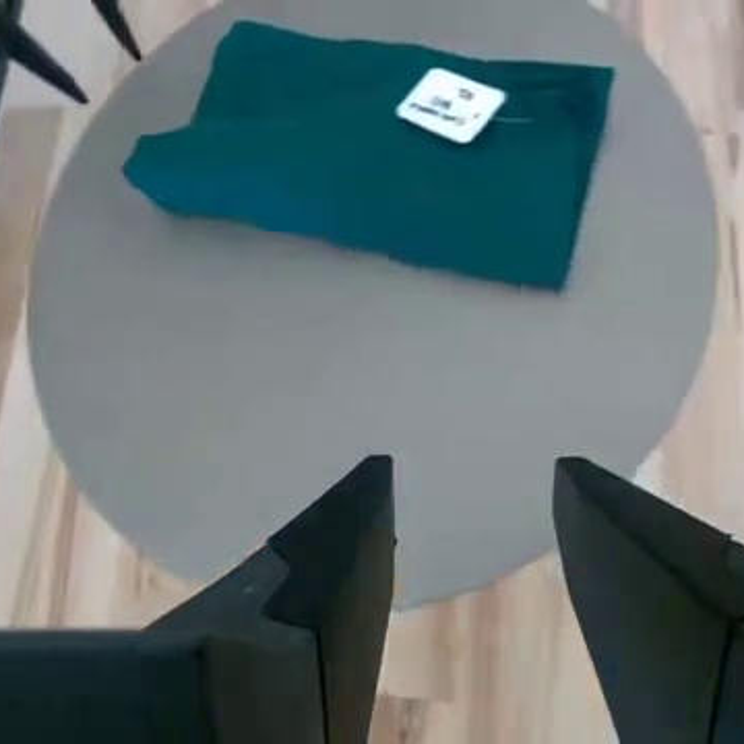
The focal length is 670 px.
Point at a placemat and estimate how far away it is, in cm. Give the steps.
Pixel: (379, 393)
Opposite edges: (29, 303), (714, 303)
Size in the image = 714 - 29 = 685 px
Physical size: about 37.4 cm
Depth = focal length * physical size / size in the image = 670 * 37.4 / 685 = 36.6 cm
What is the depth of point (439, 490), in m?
0.32
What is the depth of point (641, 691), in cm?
7.6
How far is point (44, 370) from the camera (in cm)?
37.7
